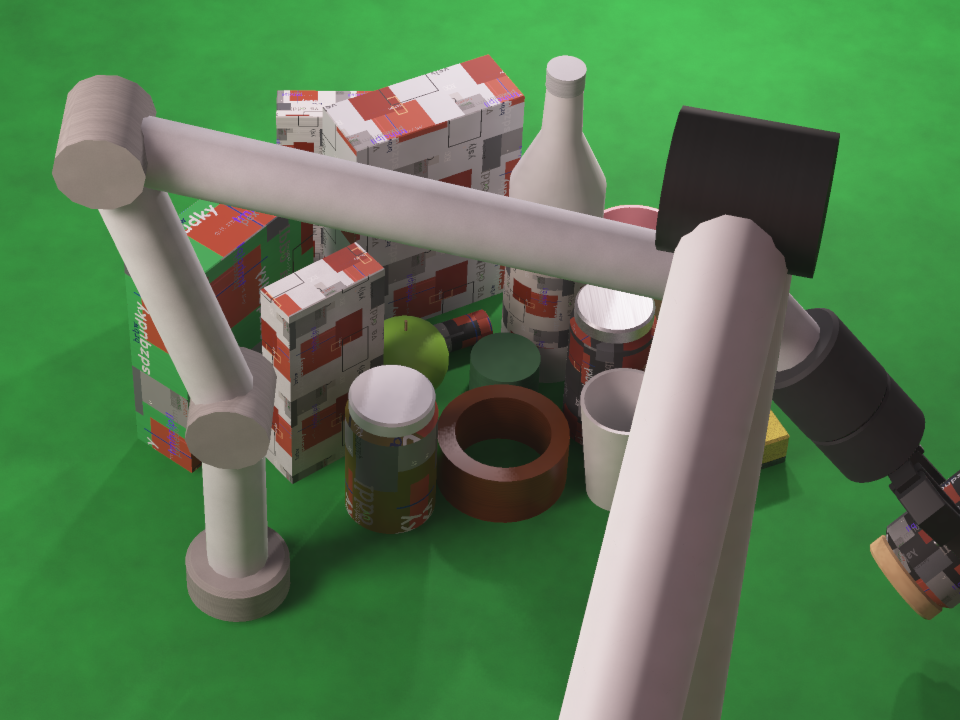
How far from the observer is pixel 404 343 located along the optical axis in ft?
7.14

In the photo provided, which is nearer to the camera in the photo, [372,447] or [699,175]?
[699,175]

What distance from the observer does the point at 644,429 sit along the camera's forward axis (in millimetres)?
1366

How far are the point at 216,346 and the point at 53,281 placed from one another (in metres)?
0.47

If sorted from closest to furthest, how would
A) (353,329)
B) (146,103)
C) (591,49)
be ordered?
(146,103)
(353,329)
(591,49)

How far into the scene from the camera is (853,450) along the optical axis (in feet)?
6.30

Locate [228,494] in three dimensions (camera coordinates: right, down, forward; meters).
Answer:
(-0.182, 0.097, 1.970)

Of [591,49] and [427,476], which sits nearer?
[427,476]

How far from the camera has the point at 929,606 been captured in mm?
1997

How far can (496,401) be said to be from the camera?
216.3 cm

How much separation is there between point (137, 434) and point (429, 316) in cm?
27.3

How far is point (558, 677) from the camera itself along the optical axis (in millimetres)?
2025

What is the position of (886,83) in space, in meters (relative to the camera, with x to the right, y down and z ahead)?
(0.378, -0.257, 2.530)

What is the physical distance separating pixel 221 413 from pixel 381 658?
253 millimetres

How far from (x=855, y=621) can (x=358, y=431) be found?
40.5 cm

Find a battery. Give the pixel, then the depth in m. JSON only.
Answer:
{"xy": [465, 330], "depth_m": 2.248}

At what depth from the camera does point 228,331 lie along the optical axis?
6.181ft

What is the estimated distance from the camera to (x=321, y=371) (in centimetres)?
208.6
